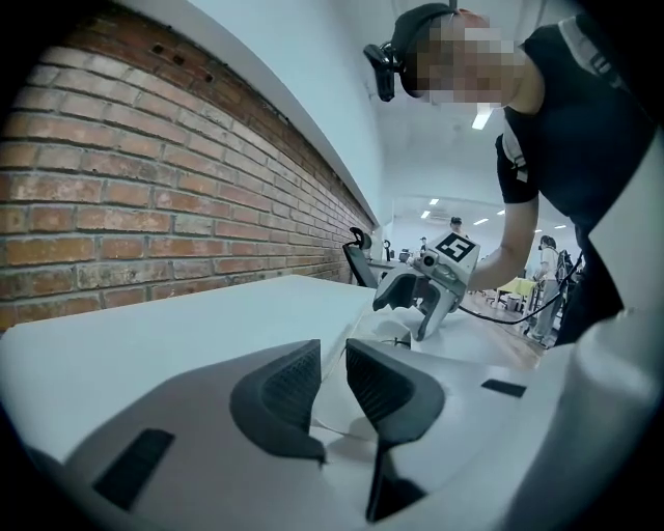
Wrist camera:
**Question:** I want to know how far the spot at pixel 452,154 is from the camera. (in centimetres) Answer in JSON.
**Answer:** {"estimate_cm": 197.2}

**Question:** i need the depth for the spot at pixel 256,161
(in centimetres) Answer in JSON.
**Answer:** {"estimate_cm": 47.9}

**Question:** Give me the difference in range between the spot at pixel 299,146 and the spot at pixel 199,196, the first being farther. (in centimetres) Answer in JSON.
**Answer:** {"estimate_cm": 33.2}

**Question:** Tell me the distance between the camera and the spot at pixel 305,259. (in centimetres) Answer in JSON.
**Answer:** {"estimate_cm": 88.4}

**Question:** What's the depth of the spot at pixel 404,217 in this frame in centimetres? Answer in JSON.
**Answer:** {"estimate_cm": 348.8}

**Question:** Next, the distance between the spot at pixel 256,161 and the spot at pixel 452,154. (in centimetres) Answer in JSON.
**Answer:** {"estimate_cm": 322.6}

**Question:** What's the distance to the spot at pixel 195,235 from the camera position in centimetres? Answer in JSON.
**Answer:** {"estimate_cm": 34.3}

